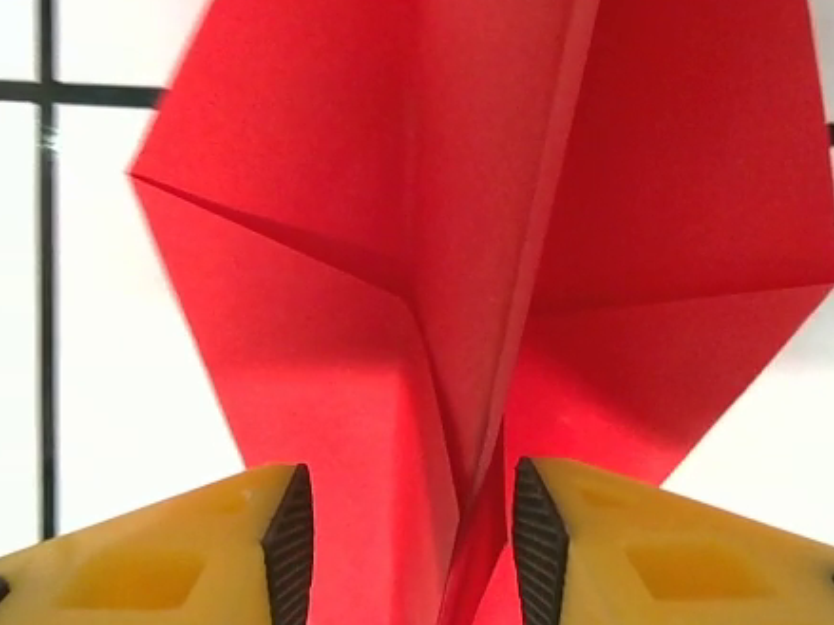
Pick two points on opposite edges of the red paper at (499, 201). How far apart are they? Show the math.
Real size ~ 10.7 cm
Edges: (160, 251), (827, 154)
Size in the image = sqrt((827 - 160)**2 + (251 - 154)**2) = 674 px
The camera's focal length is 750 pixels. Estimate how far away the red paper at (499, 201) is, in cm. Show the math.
Depth = focal length * real size / size in the image = 750 * 10.7 / 674 = 11.9 cm
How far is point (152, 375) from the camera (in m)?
0.142
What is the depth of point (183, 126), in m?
0.122
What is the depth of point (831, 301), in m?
0.126
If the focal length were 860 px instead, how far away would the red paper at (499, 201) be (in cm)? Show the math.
Depth = focal length * real size / size in the image = 860 * 10.7 / 674 = 13.7 cm
